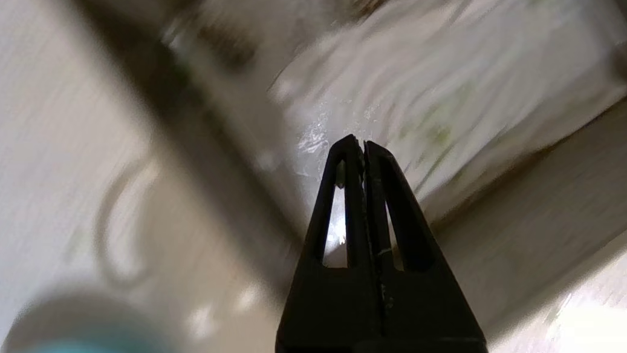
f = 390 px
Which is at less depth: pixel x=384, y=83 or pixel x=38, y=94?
pixel x=38, y=94
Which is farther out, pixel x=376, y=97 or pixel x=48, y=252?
pixel x=376, y=97
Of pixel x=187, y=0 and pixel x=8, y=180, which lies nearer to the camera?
pixel x=8, y=180
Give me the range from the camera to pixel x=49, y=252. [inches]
approximately 9.3 inches
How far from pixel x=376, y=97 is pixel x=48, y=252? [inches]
approximately 13.8 inches
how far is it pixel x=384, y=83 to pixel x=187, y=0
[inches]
approximately 9.8 inches
